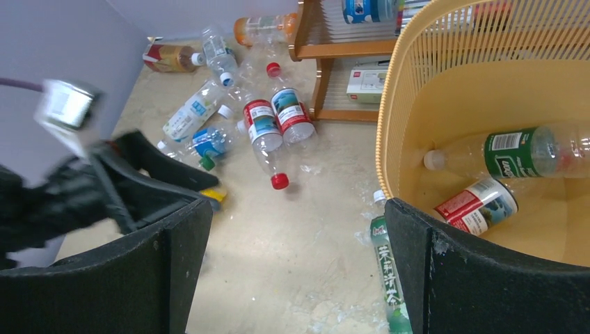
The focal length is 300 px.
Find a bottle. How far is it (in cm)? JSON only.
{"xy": [543, 151], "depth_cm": 34.0}
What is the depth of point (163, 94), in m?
0.833
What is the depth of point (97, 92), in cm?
28.0
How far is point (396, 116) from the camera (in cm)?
27.7
